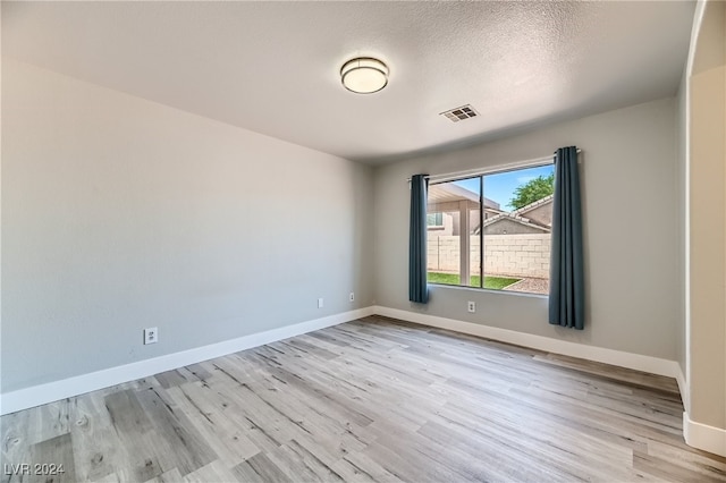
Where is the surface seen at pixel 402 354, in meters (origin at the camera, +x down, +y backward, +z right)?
(1.19, -3.15, 0.41)

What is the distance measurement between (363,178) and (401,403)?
3.45 m

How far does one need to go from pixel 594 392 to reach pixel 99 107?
4.56m

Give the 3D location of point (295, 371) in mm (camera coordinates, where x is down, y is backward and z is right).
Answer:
(1193, -2744, -620)

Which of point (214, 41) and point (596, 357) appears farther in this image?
point (596, 357)

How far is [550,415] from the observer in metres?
2.02

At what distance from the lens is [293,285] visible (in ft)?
12.6

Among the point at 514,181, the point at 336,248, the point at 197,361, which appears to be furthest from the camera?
the point at 336,248

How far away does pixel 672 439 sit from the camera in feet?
5.77

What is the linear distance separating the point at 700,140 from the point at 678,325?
1700 mm

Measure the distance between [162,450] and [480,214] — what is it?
382 cm

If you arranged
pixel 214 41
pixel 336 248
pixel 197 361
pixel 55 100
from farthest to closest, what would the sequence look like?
pixel 336 248, pixel 197 361, pixel 55 100, pixel 214 41

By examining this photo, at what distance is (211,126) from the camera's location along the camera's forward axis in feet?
10.1

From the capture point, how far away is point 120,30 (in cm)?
181

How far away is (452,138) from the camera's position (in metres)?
3.67

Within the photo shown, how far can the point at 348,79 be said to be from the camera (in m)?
2.19

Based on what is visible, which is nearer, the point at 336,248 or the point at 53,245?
the point at 53,245

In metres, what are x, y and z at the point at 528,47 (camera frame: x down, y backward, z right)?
(-1.28, -1.97, 1.09)

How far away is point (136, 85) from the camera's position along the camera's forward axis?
95.4 inches

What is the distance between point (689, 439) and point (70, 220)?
4.37 m

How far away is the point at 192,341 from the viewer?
2.94 meters

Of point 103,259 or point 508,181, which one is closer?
point 103,259

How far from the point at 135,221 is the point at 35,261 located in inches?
26.4
